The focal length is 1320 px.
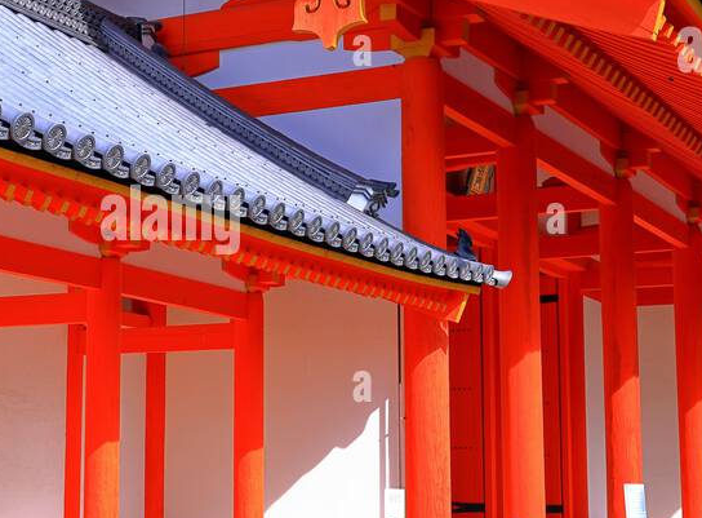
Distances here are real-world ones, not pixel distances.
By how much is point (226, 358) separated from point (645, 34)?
4.95 m

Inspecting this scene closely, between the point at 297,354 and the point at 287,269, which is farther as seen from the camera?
the point at 297,354

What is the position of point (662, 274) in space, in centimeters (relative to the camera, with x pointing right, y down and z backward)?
(439, 23, -1955)

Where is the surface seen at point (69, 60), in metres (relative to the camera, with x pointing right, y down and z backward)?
(-2.20, -1.56, -10.13)

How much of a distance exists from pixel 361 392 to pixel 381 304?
769 millimetres

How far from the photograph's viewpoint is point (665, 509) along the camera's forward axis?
757 inches

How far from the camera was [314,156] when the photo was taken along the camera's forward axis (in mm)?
11596

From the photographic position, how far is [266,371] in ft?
38.6

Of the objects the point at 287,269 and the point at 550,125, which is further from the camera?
the point at 550,125

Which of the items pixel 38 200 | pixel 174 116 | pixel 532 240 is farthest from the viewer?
pixel 532 240

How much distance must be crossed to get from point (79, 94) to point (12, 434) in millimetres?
2735

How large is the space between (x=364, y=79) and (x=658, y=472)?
9.83 m

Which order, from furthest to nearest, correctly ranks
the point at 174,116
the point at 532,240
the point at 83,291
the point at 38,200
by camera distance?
the point at 532,240
the point at 174,116
the point at 83,291
the point at 38,200

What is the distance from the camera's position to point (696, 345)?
17.2m

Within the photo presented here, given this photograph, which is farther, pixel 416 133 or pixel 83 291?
pixel 416 133

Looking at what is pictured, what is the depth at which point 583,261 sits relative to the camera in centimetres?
1835

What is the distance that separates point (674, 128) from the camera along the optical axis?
40.7 feet

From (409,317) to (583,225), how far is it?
294 inches

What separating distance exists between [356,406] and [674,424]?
9.14m

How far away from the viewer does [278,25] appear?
12.1 metres

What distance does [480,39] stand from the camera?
38.1 ft

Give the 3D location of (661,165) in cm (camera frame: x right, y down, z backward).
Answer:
(355, -107, -1591)

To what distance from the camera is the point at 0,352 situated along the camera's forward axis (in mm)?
9826
